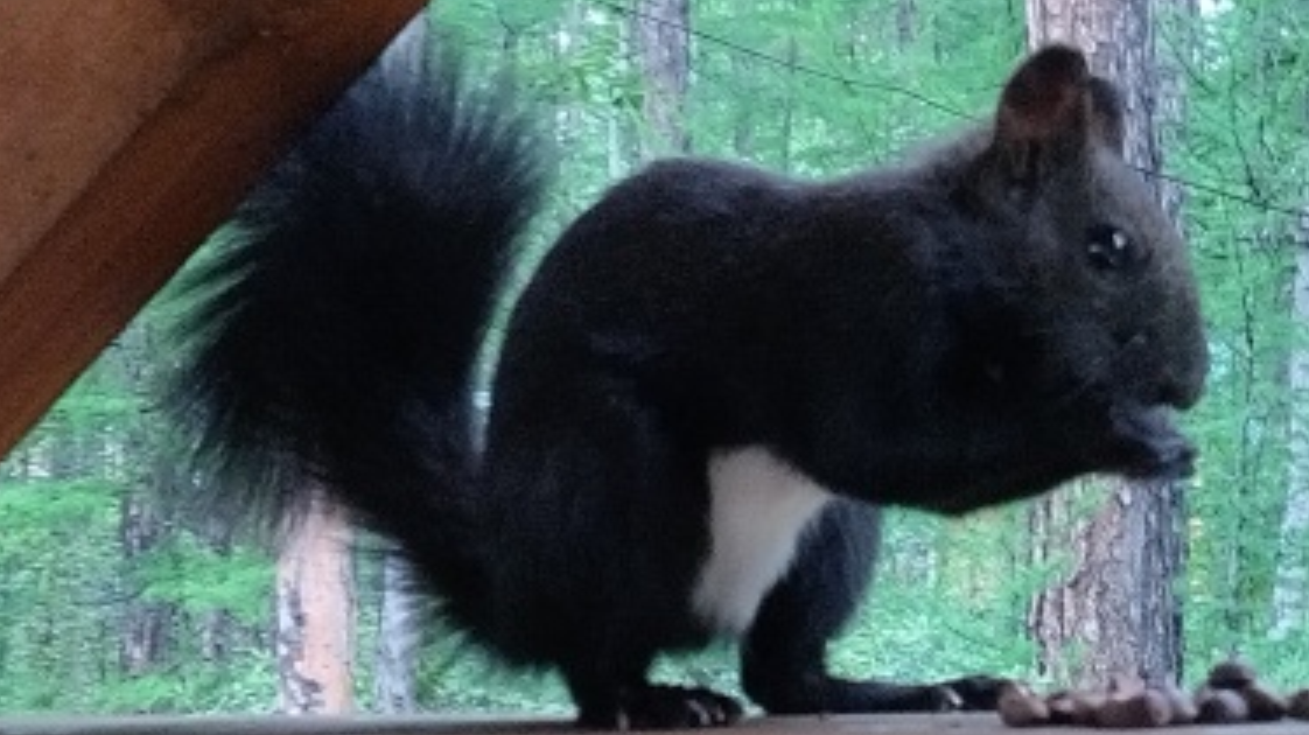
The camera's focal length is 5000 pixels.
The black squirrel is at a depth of 106.0 cm.
